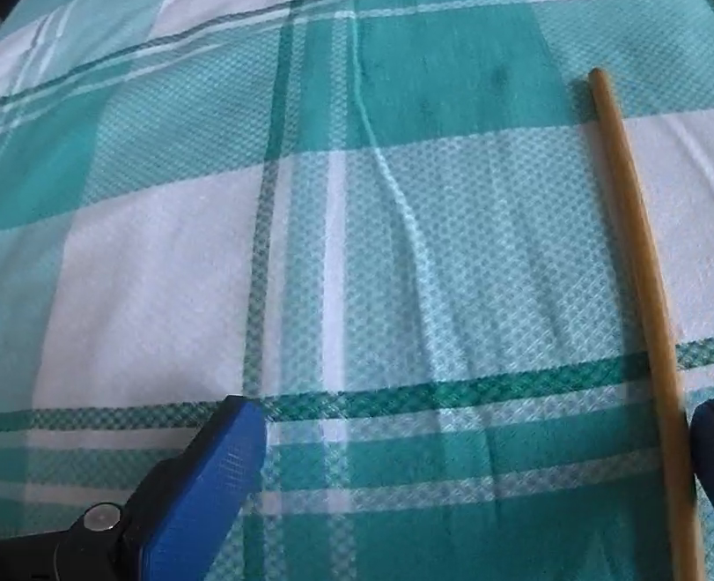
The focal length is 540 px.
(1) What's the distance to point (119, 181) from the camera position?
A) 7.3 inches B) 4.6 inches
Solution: A
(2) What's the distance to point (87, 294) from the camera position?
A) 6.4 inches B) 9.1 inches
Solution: A
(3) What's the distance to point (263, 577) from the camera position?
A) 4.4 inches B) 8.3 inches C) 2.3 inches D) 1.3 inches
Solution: A
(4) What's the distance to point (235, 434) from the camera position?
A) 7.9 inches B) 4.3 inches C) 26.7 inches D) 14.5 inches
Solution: B
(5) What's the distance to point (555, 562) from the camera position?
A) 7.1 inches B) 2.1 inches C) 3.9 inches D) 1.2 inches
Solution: C
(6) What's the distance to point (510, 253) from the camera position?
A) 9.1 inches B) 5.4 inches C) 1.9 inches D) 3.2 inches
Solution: B
